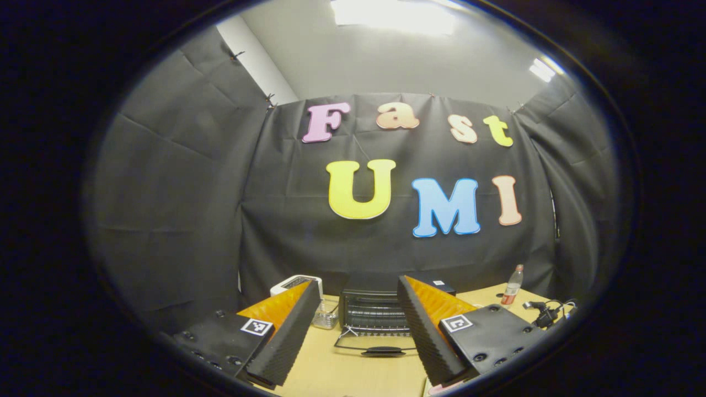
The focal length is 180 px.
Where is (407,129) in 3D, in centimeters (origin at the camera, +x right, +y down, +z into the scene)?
(32.4, -49.2, 93.2)

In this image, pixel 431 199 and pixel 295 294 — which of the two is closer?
pixel 295 294

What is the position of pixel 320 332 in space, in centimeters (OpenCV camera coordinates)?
(-11.6, 51.4, 44.4)

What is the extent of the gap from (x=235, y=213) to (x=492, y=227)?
140.2 centimetres

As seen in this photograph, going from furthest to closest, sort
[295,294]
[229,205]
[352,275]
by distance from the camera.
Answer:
[229,205] → [352,275] → [295,294]

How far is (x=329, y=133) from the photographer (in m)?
1.02

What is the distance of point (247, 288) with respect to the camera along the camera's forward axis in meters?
0.79

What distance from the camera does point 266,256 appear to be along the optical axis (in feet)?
2.76

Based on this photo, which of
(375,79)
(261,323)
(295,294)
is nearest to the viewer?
(261,323)

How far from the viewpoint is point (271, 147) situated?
3.249 ft

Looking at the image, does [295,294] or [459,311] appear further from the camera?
[295,294]

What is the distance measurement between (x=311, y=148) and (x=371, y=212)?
0.56 m

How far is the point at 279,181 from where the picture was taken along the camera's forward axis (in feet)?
3.03

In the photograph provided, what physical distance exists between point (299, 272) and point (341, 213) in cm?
41.6

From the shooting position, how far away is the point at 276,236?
852mm

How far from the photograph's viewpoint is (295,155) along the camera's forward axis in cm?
98.3

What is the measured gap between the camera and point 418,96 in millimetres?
1014

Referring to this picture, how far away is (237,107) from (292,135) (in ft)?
1.52

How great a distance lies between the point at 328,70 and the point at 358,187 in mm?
2176

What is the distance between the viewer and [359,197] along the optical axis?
2.871 feet

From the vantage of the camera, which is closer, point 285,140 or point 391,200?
point 391,200

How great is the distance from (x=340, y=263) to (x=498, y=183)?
40.21 inches

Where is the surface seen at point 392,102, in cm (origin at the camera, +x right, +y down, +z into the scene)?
(27.8, -80.3, 103.2)
